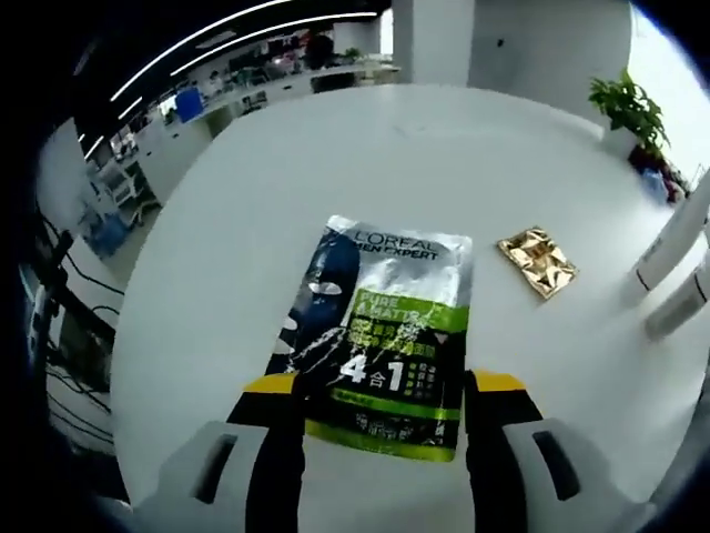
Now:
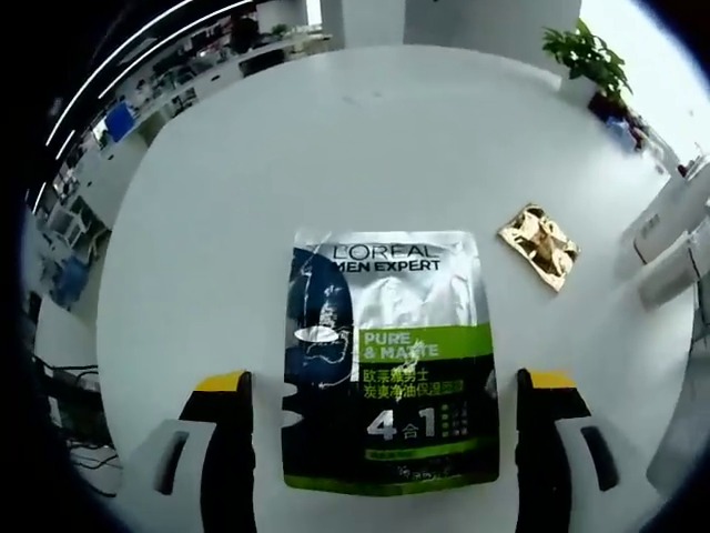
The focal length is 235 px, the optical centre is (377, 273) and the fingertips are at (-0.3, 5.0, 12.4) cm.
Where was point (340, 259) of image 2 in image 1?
[359, 240]
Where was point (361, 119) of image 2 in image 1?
[405, 145]
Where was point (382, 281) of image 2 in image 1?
[386, 260]
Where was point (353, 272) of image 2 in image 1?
[366, 251]
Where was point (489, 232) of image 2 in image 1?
[489, 242]
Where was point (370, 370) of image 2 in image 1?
[357, 320]
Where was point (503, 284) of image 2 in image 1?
[492, 285]
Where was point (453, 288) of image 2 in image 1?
[443, 275]
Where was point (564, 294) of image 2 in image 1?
[554, 305]
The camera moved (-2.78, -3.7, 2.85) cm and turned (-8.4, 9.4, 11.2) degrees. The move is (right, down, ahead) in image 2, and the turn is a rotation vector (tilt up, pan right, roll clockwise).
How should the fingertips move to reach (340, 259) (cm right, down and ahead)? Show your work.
Match in image 1: (359, 240)
Lens distortion: small
With the camera's turn undone = (359, 240) rotated by (8.4, -9.4, -11.2) degrees = (308, 211)
Disparity in y = 211 - 259 = -48 px
Pixels from centre = 211 - 273 = -62 px
Depth = (focal length · move down - pixels from centre · move ahead) / disparity = (235 · (-3.7) - (-62) · 2.85) / (-48) = (-869.5 - (-176.7)) / (-48) = -692.8 / (-48) = 14.4 cm
Right of the camera = (x - centre x) · depth / focal length = (340 - 377) · 14.4 / 235 = -2.3 cm
Down from the camera = (y - centre y) · depth / focal length = (259 - 273) · 14.4 / 235 = -0.9 cm
From the fingertips = (right, down, depth) - fingertips = (-2.3, -0.9, 14.4) - (-0.3, 5.0, 12.4) = (-2.0, -5.9, 2.0) cm
Between the fingers? no
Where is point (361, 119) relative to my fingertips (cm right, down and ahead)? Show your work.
Match in image 1: (405, 145)
Lens distortion: too large to triangulate
Depth by eye ≈ 22.9 cm
Right of the camera ≈ -1.9 cm
Down from the camera ≈ -17.8 cm
From the fingertips = (right, down, depth) - fingertips = (-1.9, -17.8, 22.9) - (-0.3, 5.0, 12.4) = (-1.6, -22.8, 10.5) cm
Between the fingers? no
